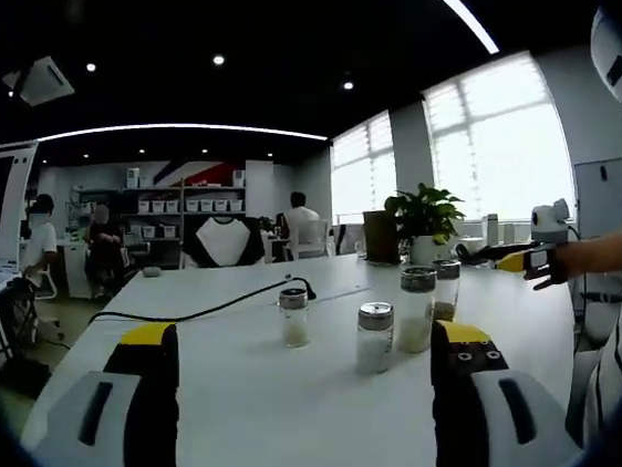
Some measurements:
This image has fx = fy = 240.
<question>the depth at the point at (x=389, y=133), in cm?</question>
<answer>approx. 317.1 cm</answer>
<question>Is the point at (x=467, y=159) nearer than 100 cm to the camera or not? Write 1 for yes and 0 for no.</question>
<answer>0</answer>
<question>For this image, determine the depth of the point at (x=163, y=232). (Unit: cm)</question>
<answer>approx. 420.9 cm</answer>
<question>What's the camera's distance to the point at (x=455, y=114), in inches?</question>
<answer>approx. 83.0 in</answer>
